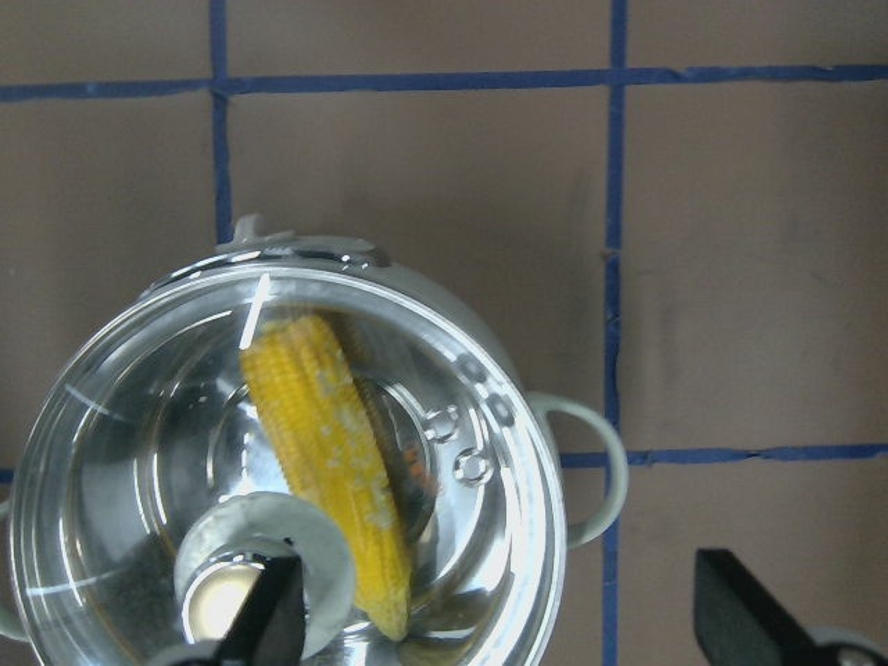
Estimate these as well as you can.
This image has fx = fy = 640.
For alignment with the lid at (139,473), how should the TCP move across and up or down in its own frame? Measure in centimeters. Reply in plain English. In the end effector's frame, pointing the fingers straight at the lid at (139,473) calls for a shift of 17.3 cm left and 3.1 cm down.
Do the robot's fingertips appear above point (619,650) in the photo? Yes.
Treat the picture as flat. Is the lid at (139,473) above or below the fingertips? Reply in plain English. In the picture, the lid at (139,473) is above the fingertips.
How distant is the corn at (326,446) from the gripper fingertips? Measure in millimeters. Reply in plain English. The gap from the gripper tips to the corn at (326,446) is around 171 mm.
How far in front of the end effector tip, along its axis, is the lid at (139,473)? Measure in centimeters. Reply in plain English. Projected onto the approach axis, the distance from the fingertips to the lid at (139,473) comes to 17.2 cm.
